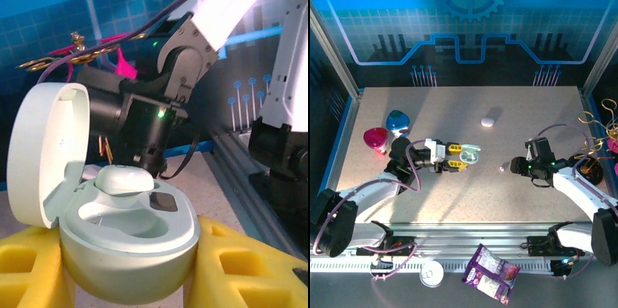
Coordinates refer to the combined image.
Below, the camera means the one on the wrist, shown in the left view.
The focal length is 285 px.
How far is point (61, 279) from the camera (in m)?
0.068
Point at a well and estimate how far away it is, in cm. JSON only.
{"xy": [125, 222], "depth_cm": 7.9}
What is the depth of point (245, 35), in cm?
66.1
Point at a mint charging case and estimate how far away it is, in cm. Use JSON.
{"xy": [132, 239], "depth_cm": 6.6}
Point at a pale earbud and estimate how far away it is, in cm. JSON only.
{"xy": [123, 179], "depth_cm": 8.8}
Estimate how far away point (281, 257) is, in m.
0.065
